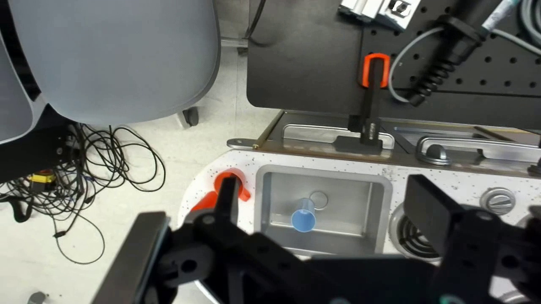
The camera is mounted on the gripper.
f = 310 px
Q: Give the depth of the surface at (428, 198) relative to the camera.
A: 5.5 inches
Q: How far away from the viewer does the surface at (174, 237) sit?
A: 4.4 inches
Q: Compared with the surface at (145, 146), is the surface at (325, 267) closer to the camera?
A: yes
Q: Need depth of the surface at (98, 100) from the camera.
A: 28.1 inches
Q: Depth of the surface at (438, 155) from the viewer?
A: 22.5 inches
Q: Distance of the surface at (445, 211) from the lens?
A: 5.0 inches
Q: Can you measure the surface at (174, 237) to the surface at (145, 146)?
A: 49.7 inches
